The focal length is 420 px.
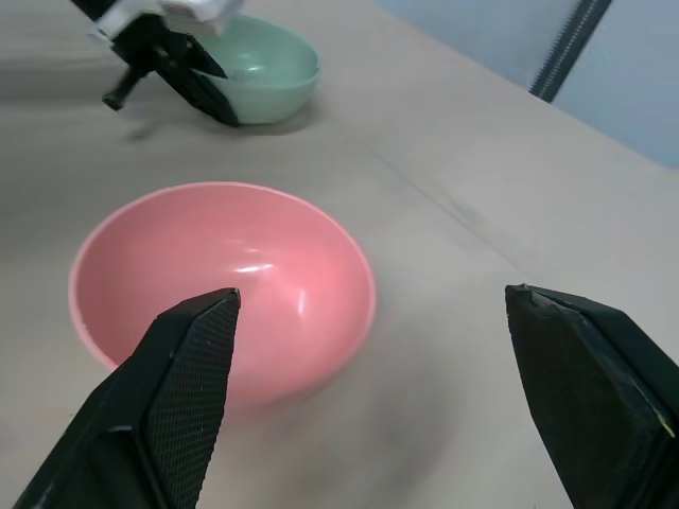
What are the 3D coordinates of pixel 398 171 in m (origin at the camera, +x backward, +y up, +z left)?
(-0.385, 0.077, -0.060)

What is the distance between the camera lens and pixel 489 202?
0.389 metres

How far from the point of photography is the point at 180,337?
0.233 ft

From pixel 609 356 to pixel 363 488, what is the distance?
0.158m

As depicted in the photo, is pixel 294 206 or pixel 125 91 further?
pixel 125 91

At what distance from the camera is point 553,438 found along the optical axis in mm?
77

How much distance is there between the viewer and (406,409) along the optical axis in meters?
0.221

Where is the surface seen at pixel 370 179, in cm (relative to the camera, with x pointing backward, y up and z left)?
(-36.5, 6.5, -3.3)

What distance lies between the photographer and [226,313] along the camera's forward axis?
3.65 inches

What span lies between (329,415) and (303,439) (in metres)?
0.018

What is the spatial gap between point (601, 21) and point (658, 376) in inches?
35.05

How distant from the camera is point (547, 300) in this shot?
84 mm

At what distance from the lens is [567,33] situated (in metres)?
0.751

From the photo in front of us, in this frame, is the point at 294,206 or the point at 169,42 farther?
the point at 169,42

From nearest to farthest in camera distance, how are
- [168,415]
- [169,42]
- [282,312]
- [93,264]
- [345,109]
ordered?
[168,415]
[93,264]
[282,312]
[169,42]
[345,109]

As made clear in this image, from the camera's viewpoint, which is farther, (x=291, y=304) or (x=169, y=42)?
(x=169, y=42)

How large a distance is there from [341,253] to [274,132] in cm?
18.9

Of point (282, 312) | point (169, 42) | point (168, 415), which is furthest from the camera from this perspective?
point (169, 42)

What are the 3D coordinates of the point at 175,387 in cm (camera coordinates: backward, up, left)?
(-6.6, -2.1, 2.5)

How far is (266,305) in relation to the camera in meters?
0.241

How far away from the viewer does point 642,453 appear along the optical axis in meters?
0.057

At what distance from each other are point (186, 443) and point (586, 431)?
66mm

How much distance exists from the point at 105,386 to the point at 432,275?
26.0 centimetres
